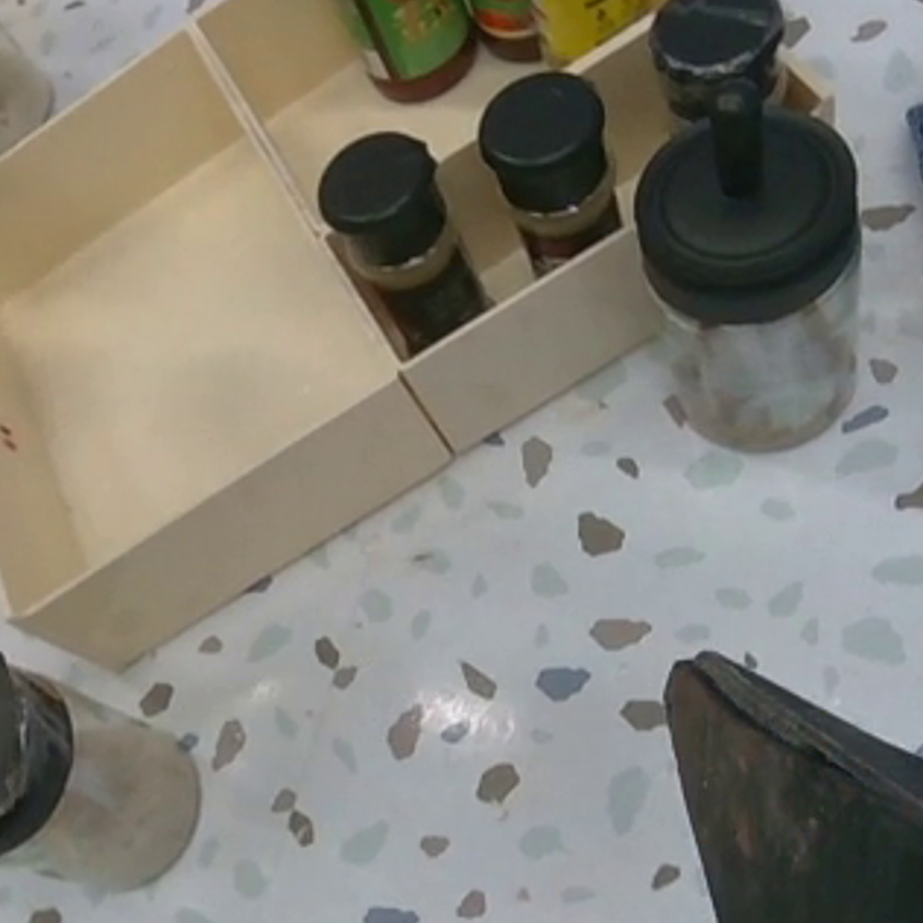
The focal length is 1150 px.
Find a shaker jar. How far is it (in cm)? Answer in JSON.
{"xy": [746, 203], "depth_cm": 32.6}
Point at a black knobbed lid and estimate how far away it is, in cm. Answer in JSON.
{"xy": [544, 127], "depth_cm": 36.4}
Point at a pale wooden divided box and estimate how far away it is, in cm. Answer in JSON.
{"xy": [176, 389], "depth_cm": 52.4}
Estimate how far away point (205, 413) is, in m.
0.512
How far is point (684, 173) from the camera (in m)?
0.338
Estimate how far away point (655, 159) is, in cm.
34.4
